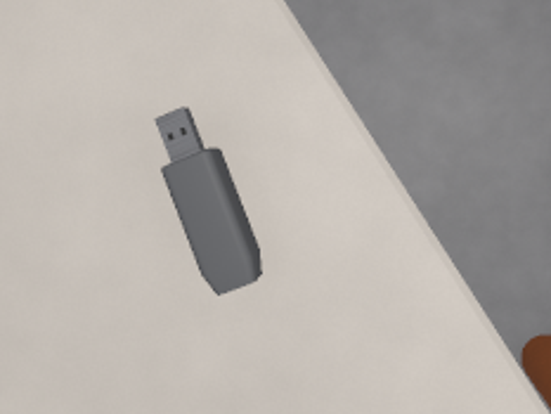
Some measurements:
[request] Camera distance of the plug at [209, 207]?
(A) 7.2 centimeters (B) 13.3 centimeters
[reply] B
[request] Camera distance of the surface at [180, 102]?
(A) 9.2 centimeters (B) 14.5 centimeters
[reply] B
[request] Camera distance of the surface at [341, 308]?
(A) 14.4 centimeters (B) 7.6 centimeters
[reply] A
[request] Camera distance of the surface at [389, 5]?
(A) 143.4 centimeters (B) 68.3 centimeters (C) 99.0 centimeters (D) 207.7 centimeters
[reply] C
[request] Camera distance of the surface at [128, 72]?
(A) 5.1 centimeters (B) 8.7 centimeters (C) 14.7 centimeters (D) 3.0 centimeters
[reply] C
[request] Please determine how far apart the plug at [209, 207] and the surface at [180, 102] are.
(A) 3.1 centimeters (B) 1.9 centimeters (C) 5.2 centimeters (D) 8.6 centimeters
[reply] A
